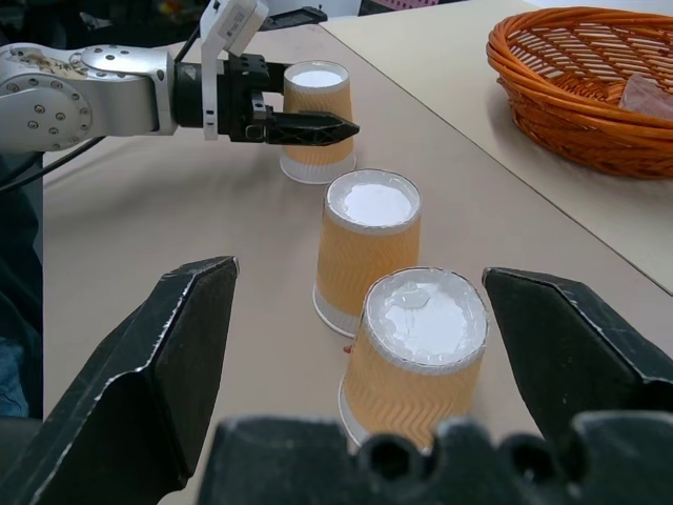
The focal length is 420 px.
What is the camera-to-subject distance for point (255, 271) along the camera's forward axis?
29.6cm

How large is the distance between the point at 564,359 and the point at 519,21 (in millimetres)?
523

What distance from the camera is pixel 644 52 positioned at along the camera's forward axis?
450 millimetres

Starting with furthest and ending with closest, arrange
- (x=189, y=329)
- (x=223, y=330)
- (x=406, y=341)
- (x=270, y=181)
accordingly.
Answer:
(x=270, y=181) → (x=406, y=341) → (x=223, y=330) → (x=189, y=329)

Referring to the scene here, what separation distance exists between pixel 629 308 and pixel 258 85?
30.6 cm

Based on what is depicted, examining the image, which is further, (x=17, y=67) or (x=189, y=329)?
(x=17, y=67)

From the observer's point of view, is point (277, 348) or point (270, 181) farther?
point (270, 181)

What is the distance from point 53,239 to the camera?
12.47 inches

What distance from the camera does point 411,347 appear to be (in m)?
0.17

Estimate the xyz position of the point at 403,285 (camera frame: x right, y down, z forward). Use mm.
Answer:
(33, 15, 188)

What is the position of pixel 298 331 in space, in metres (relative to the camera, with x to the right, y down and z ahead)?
(-0.021, 0.050, 0.260)

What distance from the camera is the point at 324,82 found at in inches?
12.85

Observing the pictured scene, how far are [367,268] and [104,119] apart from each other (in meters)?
0.22

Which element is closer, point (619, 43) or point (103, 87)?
point (103, 87)

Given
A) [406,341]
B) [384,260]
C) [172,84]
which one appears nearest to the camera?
[406,341]

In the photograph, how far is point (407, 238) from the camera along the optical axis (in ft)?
0.75

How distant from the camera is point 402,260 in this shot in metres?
0.24

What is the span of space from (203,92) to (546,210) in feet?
0.95

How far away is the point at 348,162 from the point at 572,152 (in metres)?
0.21

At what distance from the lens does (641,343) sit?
0.06m

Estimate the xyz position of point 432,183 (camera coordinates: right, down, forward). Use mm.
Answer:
(92, -62, 374)

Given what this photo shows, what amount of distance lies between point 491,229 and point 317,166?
154 millimetres

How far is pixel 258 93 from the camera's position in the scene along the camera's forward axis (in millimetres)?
318
